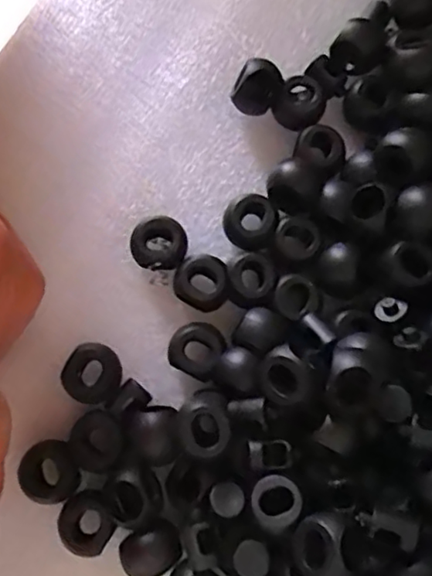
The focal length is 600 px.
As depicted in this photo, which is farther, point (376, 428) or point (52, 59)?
point (52, 59)

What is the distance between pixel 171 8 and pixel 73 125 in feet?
0.184

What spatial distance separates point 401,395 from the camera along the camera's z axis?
159 millimetres

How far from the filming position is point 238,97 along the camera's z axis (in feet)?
0.650

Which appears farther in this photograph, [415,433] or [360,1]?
[360,1]

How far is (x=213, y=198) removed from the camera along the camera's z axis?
0.659 feet

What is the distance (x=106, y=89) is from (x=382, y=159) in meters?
0.096

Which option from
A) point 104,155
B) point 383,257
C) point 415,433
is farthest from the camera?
point 104,155

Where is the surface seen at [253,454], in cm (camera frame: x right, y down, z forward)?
(1.1, 4.6, 16.7)

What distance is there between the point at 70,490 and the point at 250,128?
13.0cm

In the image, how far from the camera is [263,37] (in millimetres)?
213

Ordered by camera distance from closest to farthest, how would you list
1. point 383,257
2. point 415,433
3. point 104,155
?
point 415,433 < point 383,257 < point 104,155

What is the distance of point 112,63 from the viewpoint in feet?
0.684

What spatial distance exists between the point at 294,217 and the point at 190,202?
0.036 m

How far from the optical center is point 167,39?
21.1 centimetres

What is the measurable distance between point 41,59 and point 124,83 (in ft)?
0.097

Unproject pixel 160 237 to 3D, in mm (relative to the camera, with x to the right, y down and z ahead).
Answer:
(-17, -16, 186)

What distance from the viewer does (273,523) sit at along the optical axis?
15.9 cm

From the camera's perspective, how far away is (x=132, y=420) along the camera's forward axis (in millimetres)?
173

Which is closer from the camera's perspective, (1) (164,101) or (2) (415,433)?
(2) (415,433)

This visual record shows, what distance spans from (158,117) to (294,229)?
63 millimetres

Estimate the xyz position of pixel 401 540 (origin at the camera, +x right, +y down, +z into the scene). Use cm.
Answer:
(4.7, 6.4, 15.2)

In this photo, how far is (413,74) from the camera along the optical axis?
0.627 feet
